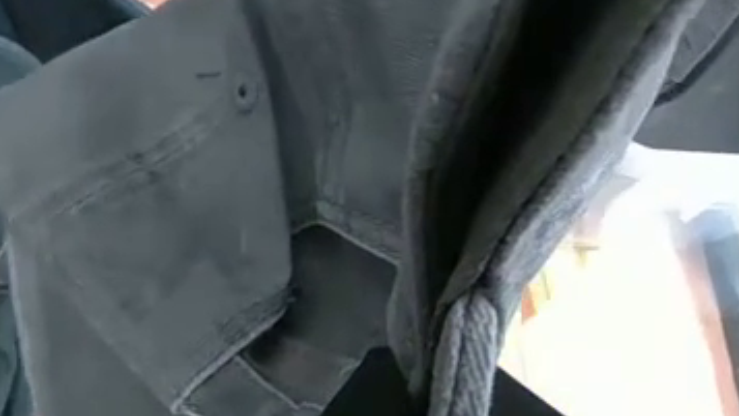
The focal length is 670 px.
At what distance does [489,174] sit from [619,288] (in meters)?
0.371

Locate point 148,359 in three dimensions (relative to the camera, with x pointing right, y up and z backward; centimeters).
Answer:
(-5.3, -3.6, -15.6)

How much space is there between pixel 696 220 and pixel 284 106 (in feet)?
0.741

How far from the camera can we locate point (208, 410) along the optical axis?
151 millimetres

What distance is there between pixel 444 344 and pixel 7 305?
29.5 cm

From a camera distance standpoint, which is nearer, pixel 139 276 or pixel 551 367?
pixel 139 276

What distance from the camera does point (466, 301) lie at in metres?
0.076

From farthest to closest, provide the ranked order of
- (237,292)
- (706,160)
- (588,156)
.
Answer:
(706,160)
(237,292)
(588,156)

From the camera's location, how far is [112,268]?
0.527ft

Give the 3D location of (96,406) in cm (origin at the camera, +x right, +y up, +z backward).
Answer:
(-6.8, -5.0, -16.3)

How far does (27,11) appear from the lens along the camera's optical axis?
0.371m

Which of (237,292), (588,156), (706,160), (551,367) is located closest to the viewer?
(588,156)

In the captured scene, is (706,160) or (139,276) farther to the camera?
(706,160)

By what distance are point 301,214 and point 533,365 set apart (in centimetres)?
27.9

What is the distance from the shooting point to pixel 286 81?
0.522 ft

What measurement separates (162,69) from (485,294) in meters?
0.112

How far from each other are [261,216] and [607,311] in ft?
1.073

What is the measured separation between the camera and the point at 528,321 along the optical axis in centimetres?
40.8

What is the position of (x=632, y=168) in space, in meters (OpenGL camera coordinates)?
(0.110, 0.016, -0.285)

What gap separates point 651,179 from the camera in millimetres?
286

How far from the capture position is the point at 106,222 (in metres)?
0.162

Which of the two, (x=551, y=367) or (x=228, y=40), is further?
(x=551, y=367)

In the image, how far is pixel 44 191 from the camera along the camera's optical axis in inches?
6.34
